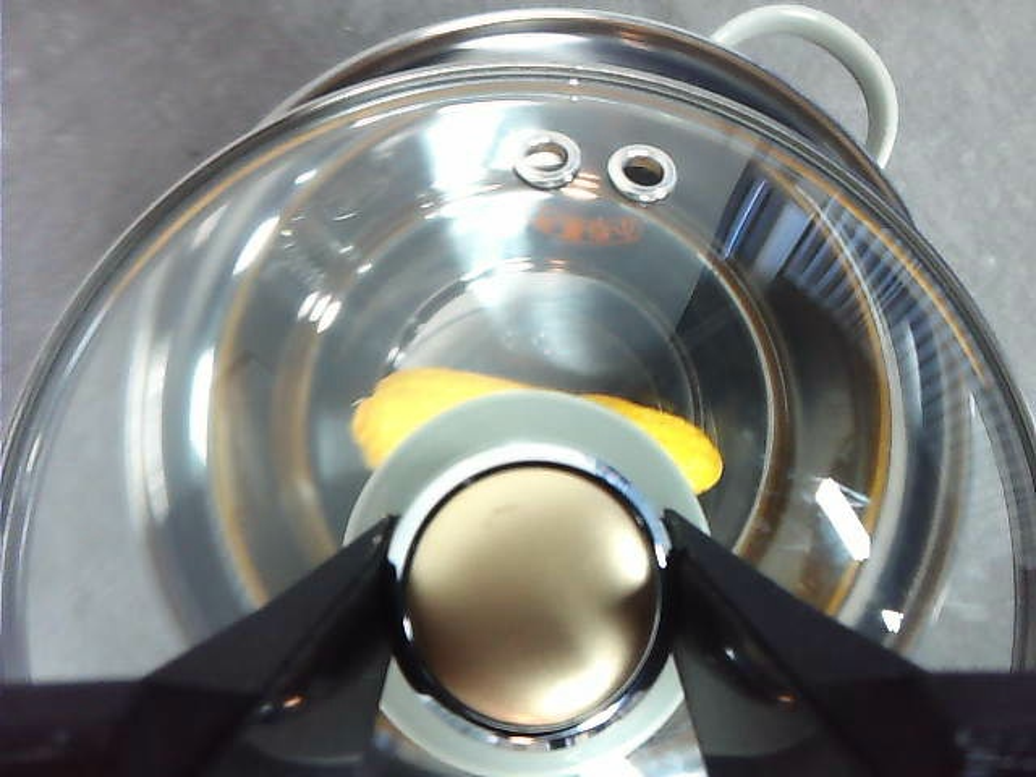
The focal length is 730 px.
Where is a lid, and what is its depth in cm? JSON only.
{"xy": [211, 476], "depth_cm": 21.7}
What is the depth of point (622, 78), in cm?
19.1
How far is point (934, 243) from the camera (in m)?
0.370
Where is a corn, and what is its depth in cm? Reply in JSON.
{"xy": [408, 397], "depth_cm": 26.8}
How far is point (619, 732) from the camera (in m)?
0.116
